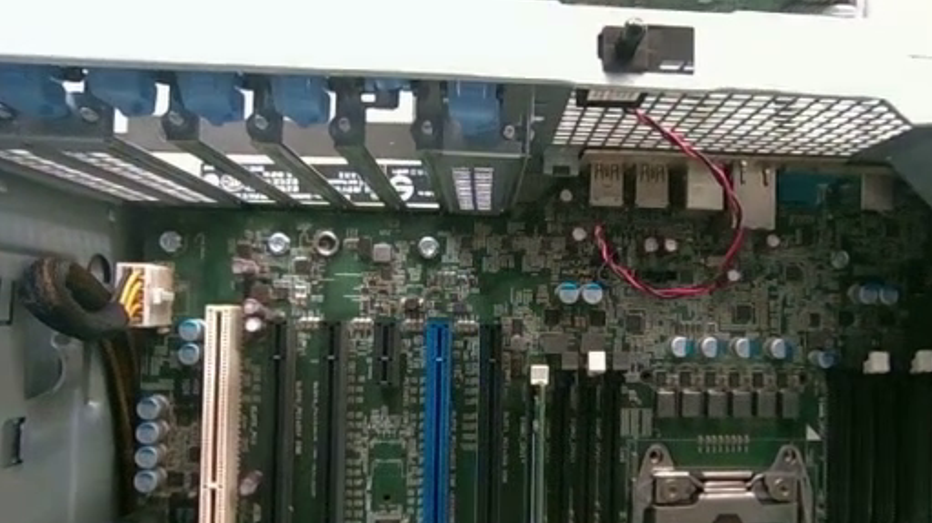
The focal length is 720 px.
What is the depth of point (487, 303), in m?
0.289
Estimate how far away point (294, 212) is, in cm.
28.4
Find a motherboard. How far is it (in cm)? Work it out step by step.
Position in the image: (471, 425)
Edge pixels: (139, 462), (825, 396)
Size in the image = sqrt((825 - 139)^2 + (462 - 396)^2) = 689 px
Physical size ≈ 27.1 cm
Depth = focal length * physical size / size in the image = 720 * 27.1 / 689 = 28.3 cm
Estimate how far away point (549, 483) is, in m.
0.285
